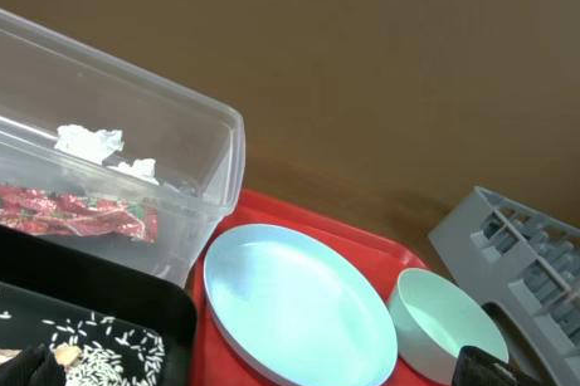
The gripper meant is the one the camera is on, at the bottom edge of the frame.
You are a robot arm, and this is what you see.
lateral gap from the fingertips to the pale blue plate near (301, 316):
3.8 centimeters right
finger-to-light green bowl near (440, 321) gap:
39.6 centimeters
forward reach from the jaw tips to the pale blue plate near (301, 316):
21.9 centimeters
